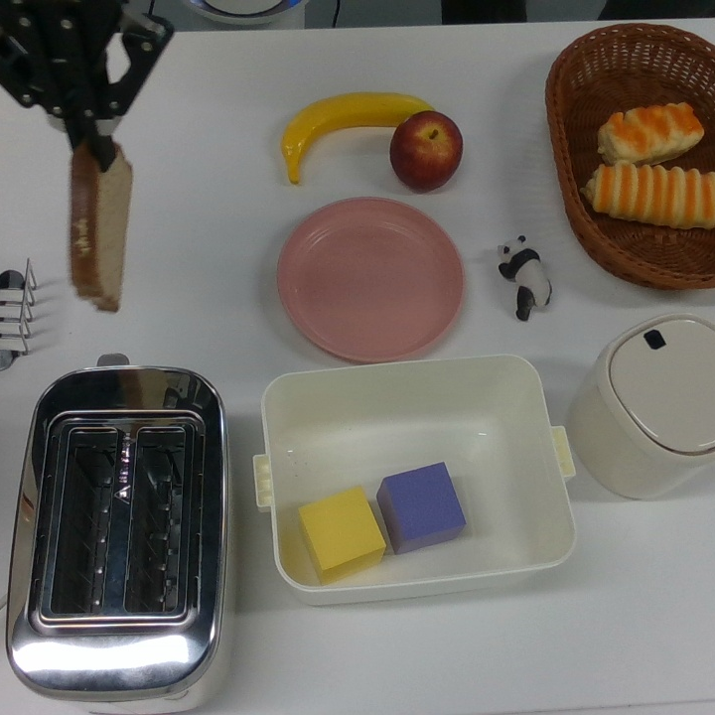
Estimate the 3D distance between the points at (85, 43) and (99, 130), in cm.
6.0
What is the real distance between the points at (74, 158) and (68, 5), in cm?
10.4
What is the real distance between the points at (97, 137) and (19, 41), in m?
0.075
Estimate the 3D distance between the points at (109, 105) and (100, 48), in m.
0.036
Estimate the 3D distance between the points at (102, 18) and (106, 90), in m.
0.055
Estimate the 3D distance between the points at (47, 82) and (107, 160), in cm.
6.3
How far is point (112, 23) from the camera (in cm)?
49.6
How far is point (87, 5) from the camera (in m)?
0.490
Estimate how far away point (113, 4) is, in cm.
49.0
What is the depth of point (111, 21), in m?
0.495
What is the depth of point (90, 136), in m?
0.554
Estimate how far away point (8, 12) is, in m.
0.504
